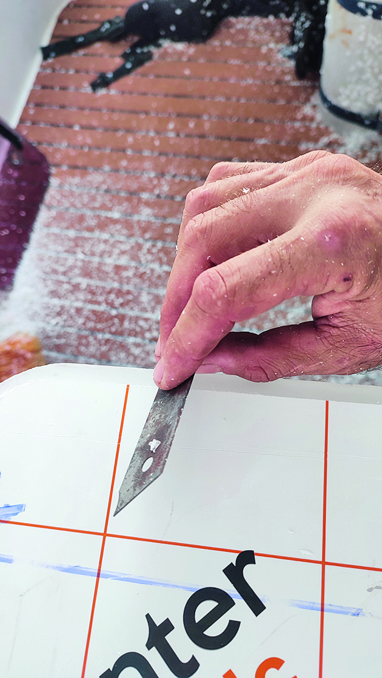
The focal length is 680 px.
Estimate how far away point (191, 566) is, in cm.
33.2
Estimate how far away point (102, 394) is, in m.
0.370
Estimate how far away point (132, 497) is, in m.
0.336
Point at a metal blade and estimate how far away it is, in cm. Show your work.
Position in the image: (153, 443)
Endpoints: (115, 514), (193, 375)
Size in the image = √((193 - 115)² + (514 - 375)²) = 159 px
Real size ≈ 8.0 cm
Depth = focal length · real size / size in the image = 680 · 8.0 / 159 = 34.2 cm
